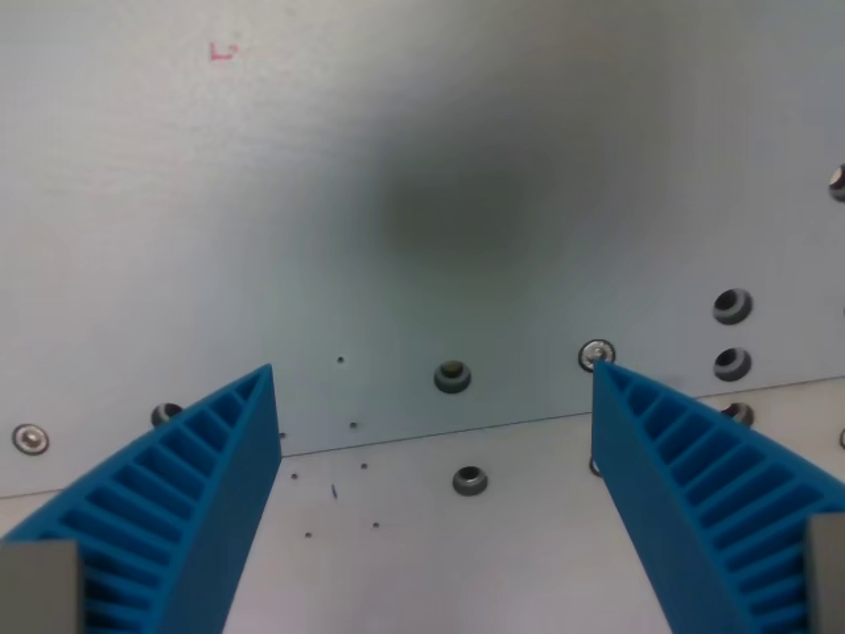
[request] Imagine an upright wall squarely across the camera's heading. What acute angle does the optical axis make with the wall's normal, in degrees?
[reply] 68
